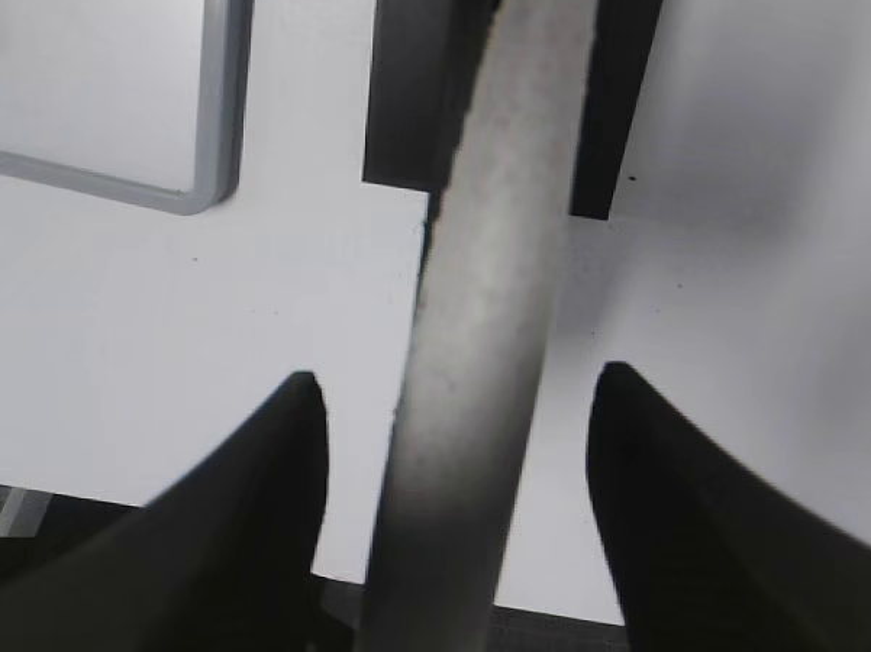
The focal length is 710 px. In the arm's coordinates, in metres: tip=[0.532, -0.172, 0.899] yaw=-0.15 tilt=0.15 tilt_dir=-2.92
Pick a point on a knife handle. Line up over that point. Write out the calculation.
Knife handle: pixel (486, 277)
Going straight down, the gripper lands at: (459, 426)
Offset right in the picture: about 0.006 m
Offset up in the picture: about 0.041 m
Picture right, in the arm's axes = (cos(yaw), sin(yaw)) = (cos(-0.15), sin(-0.15)) = (0.989, -0.149)
Picture up, in the arm's axes = (-sin(yaw), cos(yaw)) = (0.149, 0.989)
Move = offset right * picture right + offset up * picture up = 0.006 * (0.989, -0.149) + 0.041 * (0.149, 0.989) = (0.012, 0.040) m
Goal = tip + move = (0.532, -0.172) + (0.012, 0.040) = (0.544, -0.132) m
Distance to move = sqrt(0.012^2 + 0.040^2) = 0.042 m
Lined up before the move (within 0.02 m)? 0.042 >= 0.02, so no
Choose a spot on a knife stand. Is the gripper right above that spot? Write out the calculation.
Knife stand: pixel (413, 58)
Going straight down, the gripper lands at: (459, 426)
Offset right in the picture: about -0.027 m
Offset up in the picture: about 0.039 m
Picture right, in the arm's axes = (cos(yaw), sin(yaw)) = (cos(-0.15), sin(-0.15)) = (0.989, -0.149)
Picture up, in the arm's axes = (-sin(yaw), cos(yaw)) = (0.149, 0.989)
Move = offset right * picture right + offset up * picture up = -0.027 * (0.989, -0.149) + 0.039 * (0.149, 0.989) = (-0.021, 0.043) m
Goal = tip + move = (0.532, -0.172) + (-0.021, 0.043) = (0.511, -0.129) m
Distance to move = sqrt((-0.021)^2 + 0.043^2) = 0.048 m
Lined up (within 0.02 m)? 0.048 >= 0.02, so no
